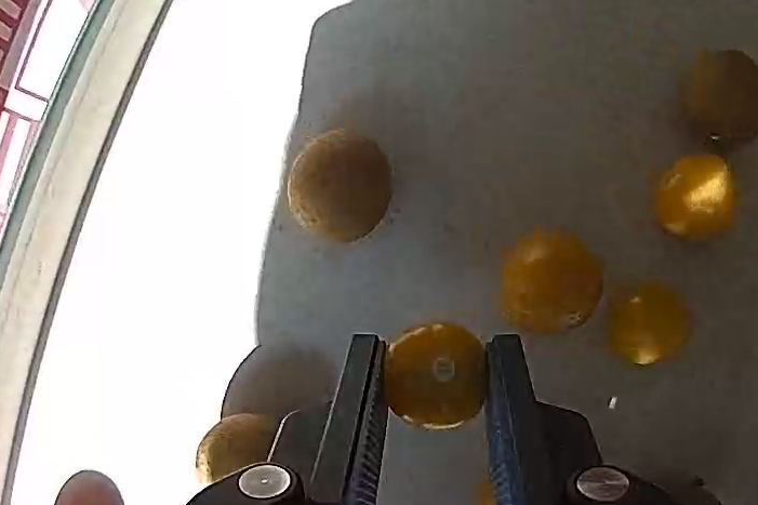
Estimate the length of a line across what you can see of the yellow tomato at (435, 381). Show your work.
Physical size ≈ 2.0 cm
Edge pixels: (435, 322), (435, 429)
Size in the image = 429 - 322 = 107 px
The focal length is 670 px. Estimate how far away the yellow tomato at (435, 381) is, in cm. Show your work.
Distance from the camera = focal length × physical size / size in the image = 670 × 2.0 / 107 = 12.5 cm
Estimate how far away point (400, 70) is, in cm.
18.0
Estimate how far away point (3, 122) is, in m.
0.148
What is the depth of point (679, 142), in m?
0.189
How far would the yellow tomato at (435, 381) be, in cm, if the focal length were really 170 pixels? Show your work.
Distance from the camera = focal length × physical size / size in the image = 170 × 2.0 / 107 = 3.2 cm
